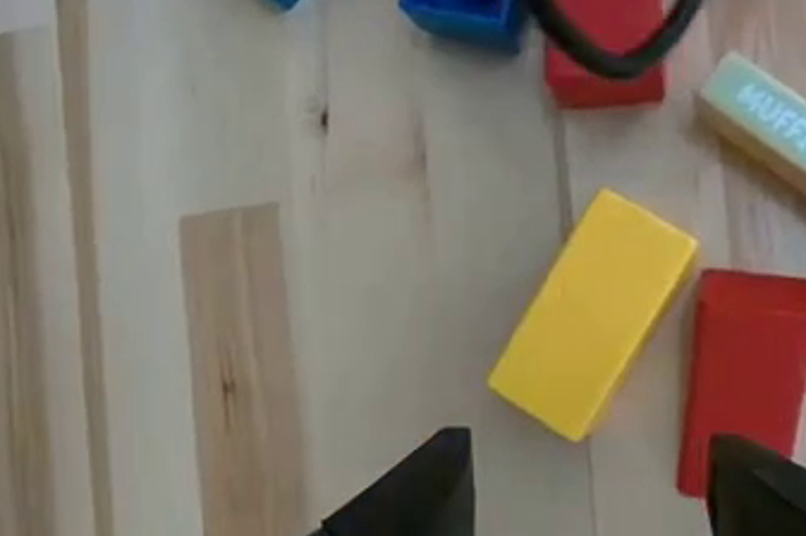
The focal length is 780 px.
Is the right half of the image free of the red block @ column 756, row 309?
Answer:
No
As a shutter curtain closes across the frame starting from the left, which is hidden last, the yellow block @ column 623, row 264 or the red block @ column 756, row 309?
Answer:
The red block
